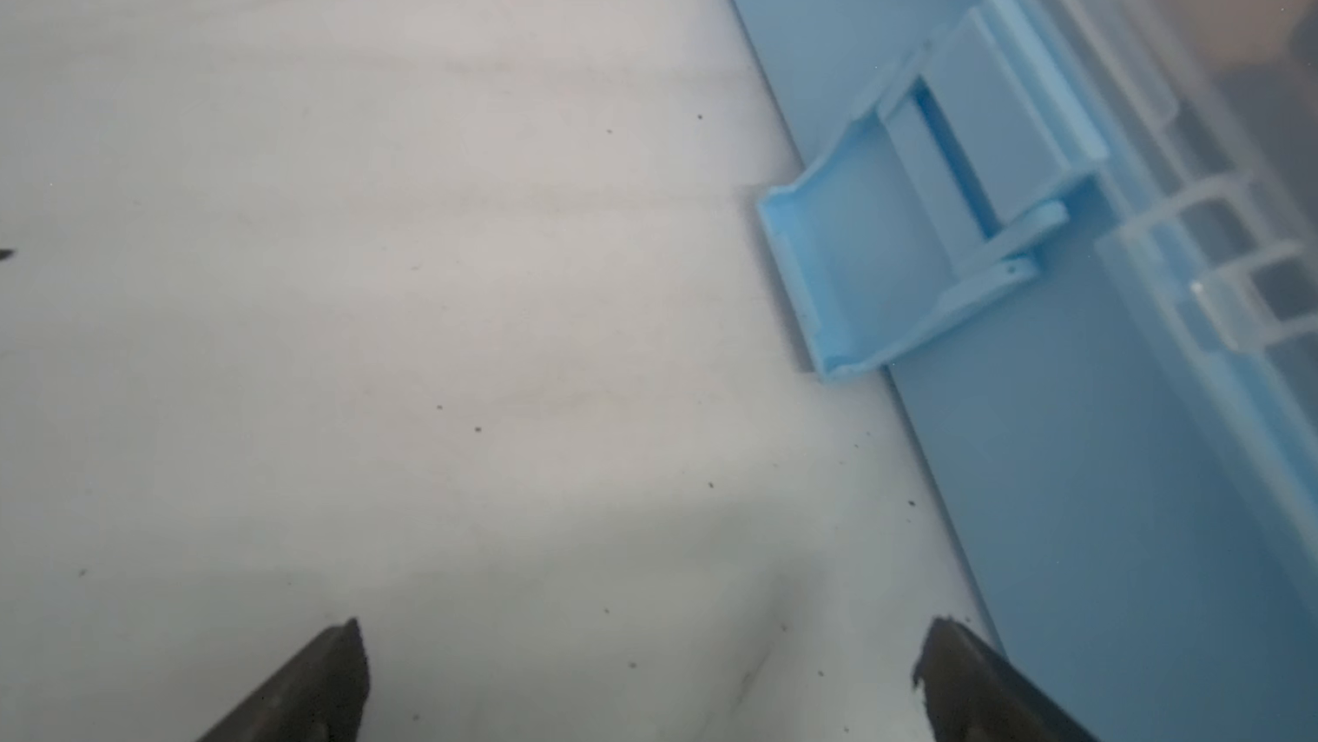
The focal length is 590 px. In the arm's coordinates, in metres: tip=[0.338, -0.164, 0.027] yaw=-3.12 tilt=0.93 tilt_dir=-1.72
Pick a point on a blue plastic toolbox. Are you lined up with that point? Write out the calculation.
Blue plastic toolbox: at (1120, 47)
Where the gripper would land if it went straight down: (621, 660)
Gap right in the image ≈ 0.067 m
Gap up in the image ≈ 0.085 m
Image right, in the arm's axes = (cos(yaw), sin(yaw)) = (cos(-3.12), sin(-3.12)) = (-1.000, -0.022)
Image up, in the arm's axes = (-sin(yaw), cos(yaw)) = (0.022, -1.000)
Move = gap right × image right + gap up × image up = 0.067 × (-1.000, -0.022) + 0.085 × (0.022, -1.000) = (-0.065, -0.086) m
New position = tip + move = (0.338, -0.164) + (-0.065, -0.086) = (0.273, -0.250) m
Distance to move = √((-0.065)² + (-0.086)²) = 0.108 m
Lined up (within 0.02 m)? 0.108 ≥ 0.02, so no
